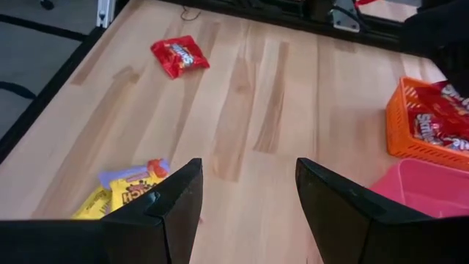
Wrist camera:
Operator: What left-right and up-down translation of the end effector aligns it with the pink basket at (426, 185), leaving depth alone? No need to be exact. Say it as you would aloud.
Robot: Nine inches right, four inches down.
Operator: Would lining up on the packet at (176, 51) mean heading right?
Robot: No.
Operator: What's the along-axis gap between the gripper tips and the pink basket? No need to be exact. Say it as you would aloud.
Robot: Six inches.
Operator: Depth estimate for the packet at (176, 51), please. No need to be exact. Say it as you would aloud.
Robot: Fifteen inches.
